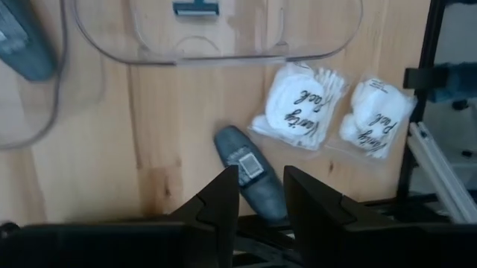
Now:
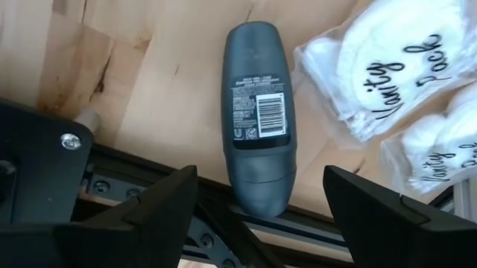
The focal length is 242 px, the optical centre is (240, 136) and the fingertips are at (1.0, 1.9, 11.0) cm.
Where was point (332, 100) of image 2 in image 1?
[281, 140]
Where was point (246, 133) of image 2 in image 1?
[243, 179]
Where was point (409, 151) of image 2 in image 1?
[348, 141]
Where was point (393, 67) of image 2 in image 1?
[296, 112]
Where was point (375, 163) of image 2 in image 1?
[339, 157]
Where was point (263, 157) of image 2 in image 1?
[259, 186]
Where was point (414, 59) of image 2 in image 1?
[303, 104]
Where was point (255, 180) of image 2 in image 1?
[263, 198]
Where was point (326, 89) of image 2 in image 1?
[275, 136]
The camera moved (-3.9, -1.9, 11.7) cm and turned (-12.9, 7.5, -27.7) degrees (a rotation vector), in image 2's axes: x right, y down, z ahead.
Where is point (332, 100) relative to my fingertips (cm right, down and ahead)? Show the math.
In image 1: (281, 140)
Lens distortion: small
Corrected for the turn = (281, 140) rotated by (12.9, -7.5, 27.7) degrees = (257, 98)
Shift in x = 257 − 332 = -75 px
Pixels from centre = 257 − 240 = 17 px
Depth = (focal length × move right − pixels from centre × move ahead) / shift = (242 × (-3.9) − 17 × 11.7) / (-75) = (-943.8 − 198.9) / (-75) = -1142.7 / (-75) = 15.2 cm
Right of the camera = (x − centre x) × depth / focal length = (332 − 240) × 15.2 / 242 = 5.8 cm
Down from the camera = (y − centre y) × depth / focal length = (100 − 136) × 15.2 / 242 = -2.3 cm
Offset = (right, down, depth) − fingertips = (5.8, -2.3, 15.2) − (1.0, 1.9, 11.0) = (4.8, -4.2, 4.2) cm
Between the fingers? no
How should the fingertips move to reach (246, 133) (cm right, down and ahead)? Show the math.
In image 1: (243, 179)
Lens distortion: small
Corrected for the turn = (243, 179) rotated by (12.9, -7.5, 27.7) degrees = (205, 115)
Shift in x = 205 − 246 = -41 px
Pixels from centre = 205 − 240 = -35 px
Depth = (focal length × move right − pixels from centre × move ahead) / shift = (242 × (-3.9) − (-35) × 11.7) / (-41) = (-943.8 − (-409.5)) / (-41) = -534.3 / (-41) = 13.0 cm
Right of the camera = (x − centre x) × depth / focal length = (246 − 240) × 13.0 / 242 = 0.3 cm
Down from the camera = (y − centre y) × depth / focal length = (133 − 136) × 13.0 / 242 = -0.2 cm
Offset = (right, down, depth) − fingertips = (0.3, -0.2, 13.0) − (1.0, 1.9, 11.0) = (-0.7, -2.1, 2.0) cm
Between the fingers? no
